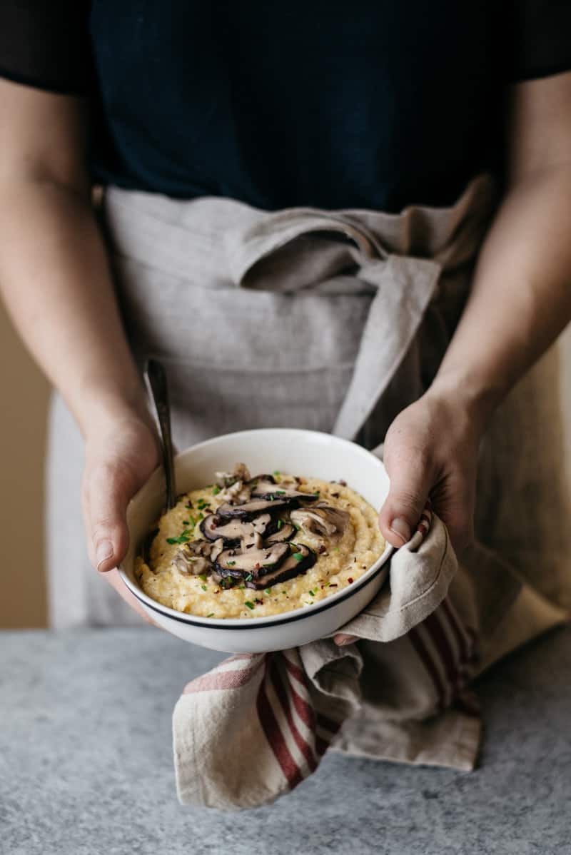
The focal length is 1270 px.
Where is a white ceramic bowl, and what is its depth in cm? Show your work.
Pixel: (263, 458)
Endpoints: (184, 638), (335, 437)
Apparent size = √((335 - 184)² + (638 - 437)²) = 251 px
Real size ≈ 17.4 cm
Distance = focal length · real size / apparent size = 1270 · 17.4 / 251 = 88.0 cm
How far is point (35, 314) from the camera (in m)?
1.01
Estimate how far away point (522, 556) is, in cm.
121.3
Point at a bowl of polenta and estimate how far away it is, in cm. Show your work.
Pixel: (260, 540)
Endpoints: (125, 582), (386, 494)
Apparent size = √((386 - 125)² + (582 - 494)²) = 275 px
Real size ≈ 18.1 cm
Distance = focal length · real size / apparent size = 1270 · 18.1 / 275 = 83.6 cm
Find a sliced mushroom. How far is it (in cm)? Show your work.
Pixel: (251, 560)
Endpoints: (216, 567), (289, 553)
Apparent size = √((289 - 216)² + (567 - 553)²) = 74 px
Real size ≈ 4.7 cm
Distance = focal length · real size / apparent size = 1270 · 4.7 / 74 = 80.7 cm
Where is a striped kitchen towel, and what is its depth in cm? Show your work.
Pixel: (342, 691)
Endpoints: (178, 781), (475, 617)
Apparent size = √((475 - 178)² + (781 - 617)²) = 339 px
Real size ≈ 22.6 cm
Distance = focal length · real size / apparent size = 1270 · 22.6 / 339 = 84.7 cm
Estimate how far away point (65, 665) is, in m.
1.04
